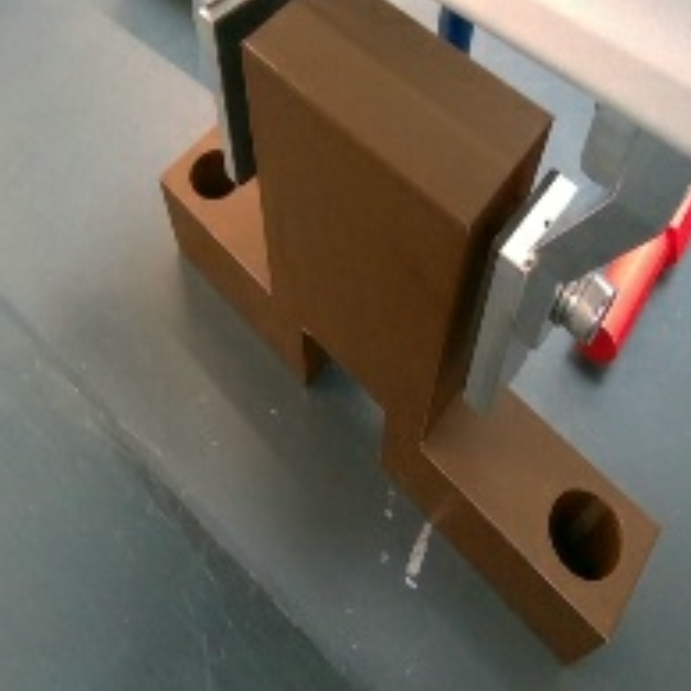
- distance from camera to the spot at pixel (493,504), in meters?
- 0.152 meters.
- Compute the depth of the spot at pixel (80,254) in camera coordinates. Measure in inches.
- 8.9 inches.
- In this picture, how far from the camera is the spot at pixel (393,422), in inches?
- 6.4 inches.
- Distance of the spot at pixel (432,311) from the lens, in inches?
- 4.7 inches.
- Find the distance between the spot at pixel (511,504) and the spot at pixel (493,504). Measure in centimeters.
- 0.5 centimeters.
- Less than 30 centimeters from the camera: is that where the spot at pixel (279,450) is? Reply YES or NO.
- YES.
